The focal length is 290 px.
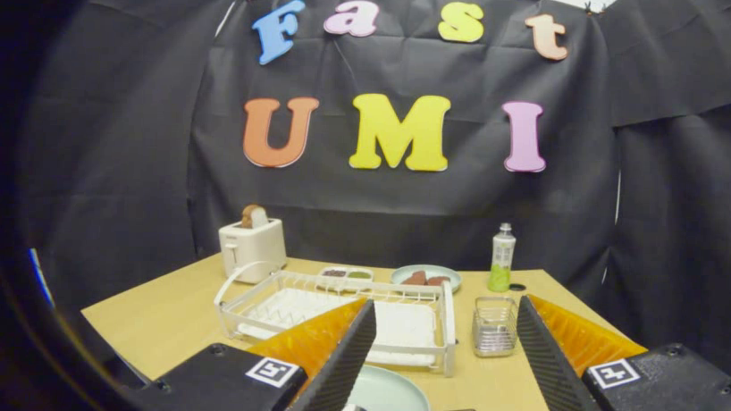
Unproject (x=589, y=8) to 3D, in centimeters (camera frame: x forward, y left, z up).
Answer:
(75.4, -100.3, 115.8)

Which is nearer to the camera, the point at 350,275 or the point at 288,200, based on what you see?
the point at 350,275

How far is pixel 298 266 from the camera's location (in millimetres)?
913

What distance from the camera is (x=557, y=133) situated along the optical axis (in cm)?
88.7

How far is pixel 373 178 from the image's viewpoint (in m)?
1.02

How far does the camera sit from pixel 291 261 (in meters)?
0.96

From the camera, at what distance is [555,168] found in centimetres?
90.0

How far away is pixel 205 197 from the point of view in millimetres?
1072

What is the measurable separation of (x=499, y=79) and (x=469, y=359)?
3.473ft

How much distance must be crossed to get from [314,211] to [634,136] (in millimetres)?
1289

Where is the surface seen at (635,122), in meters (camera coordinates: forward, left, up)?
(0.685, -0.998, 0.365)

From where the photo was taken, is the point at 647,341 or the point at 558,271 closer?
the point at 647,341

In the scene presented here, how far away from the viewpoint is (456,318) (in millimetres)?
556

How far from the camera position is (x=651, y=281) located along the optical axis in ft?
1.92

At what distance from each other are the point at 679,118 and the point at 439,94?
0.90m

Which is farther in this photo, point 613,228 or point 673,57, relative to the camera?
point 613,228

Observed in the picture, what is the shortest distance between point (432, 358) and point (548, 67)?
48.24 inches
